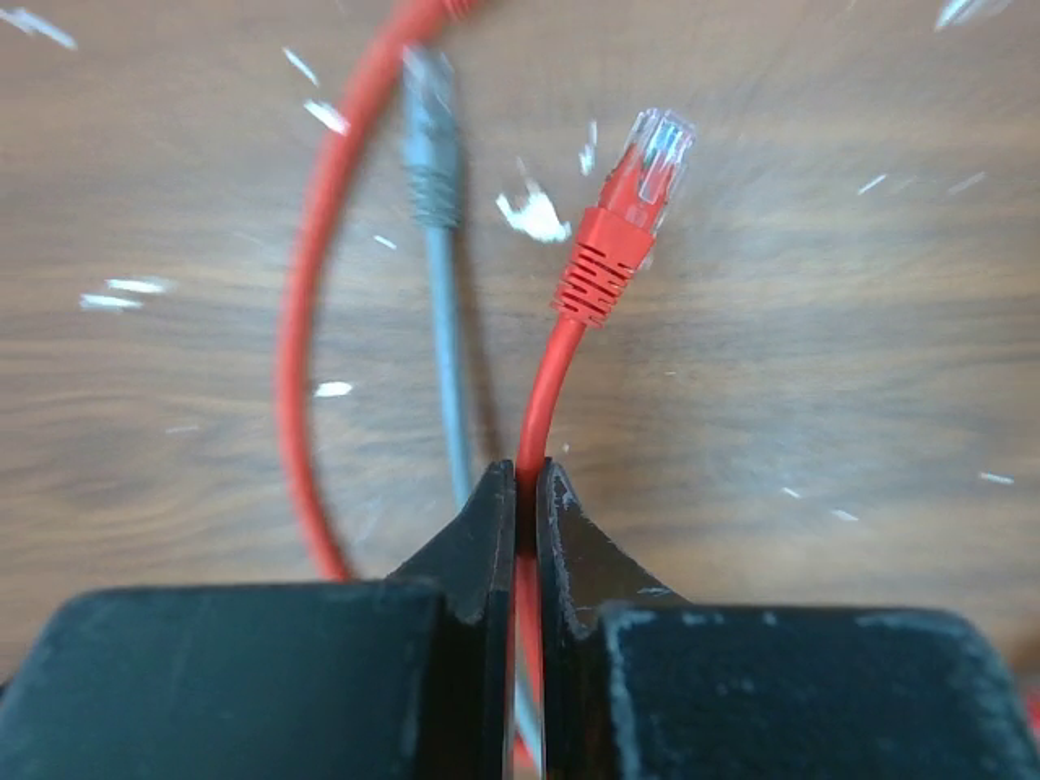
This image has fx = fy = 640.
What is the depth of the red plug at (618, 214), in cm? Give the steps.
Real size ≈ 1.3 cm
Endpoints: (598, 204), (655, 233)
Size in the image = √((655 − 598)² + (233 − 204)²) = 64 px
Depth = focal length × real size ÷ size in the image = 640 × 1.3 ÷ 64 = 13.0 cm
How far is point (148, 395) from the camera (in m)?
0.20
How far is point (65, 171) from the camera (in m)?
0.19
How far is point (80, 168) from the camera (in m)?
0.19
